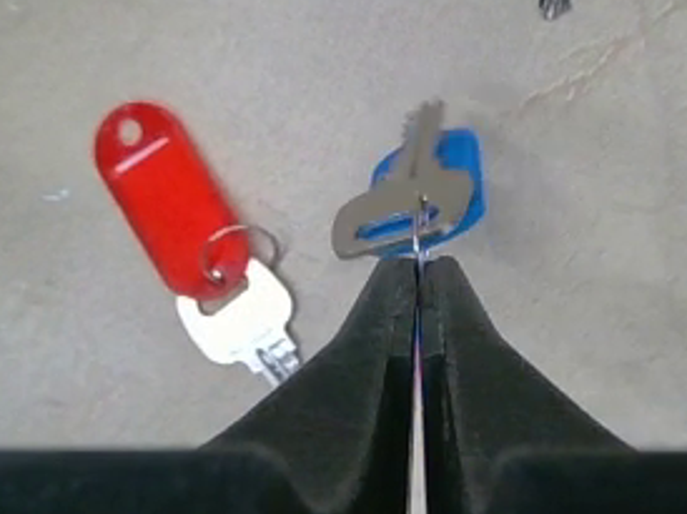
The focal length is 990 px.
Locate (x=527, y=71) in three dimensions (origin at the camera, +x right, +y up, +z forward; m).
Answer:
(0.041, 0.041, 0.213)

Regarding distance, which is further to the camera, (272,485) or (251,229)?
(251,229)

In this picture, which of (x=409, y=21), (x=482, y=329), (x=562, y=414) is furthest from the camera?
(x=409, y=21)

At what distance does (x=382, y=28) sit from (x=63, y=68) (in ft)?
0.24

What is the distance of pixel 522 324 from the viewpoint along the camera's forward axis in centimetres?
22.1

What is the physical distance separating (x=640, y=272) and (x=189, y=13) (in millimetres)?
117

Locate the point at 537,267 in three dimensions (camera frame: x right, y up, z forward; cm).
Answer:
(4.4, -0.2, 21.9)

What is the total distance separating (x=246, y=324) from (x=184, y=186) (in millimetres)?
34

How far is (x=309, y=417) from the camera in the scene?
0.289 ft

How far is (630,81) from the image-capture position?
8.26 inches

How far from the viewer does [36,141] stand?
0.765 feet

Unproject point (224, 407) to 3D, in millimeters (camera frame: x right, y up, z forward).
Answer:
(-27, -34, 234)

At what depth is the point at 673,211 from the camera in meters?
0.21

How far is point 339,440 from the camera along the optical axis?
83mm

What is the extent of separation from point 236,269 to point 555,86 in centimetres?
8.2

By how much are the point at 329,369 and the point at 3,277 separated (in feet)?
0.52

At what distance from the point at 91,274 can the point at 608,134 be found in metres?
0.12

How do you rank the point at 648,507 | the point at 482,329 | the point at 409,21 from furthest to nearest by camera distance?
the point at 409,21 > the point at 482,329 > the point at 648,507

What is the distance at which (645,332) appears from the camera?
21.7 centimetres

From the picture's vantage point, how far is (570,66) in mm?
212

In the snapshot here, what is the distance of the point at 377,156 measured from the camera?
8.70 inches

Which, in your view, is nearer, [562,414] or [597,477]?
[597,477]

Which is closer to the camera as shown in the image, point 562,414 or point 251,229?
point 562,414
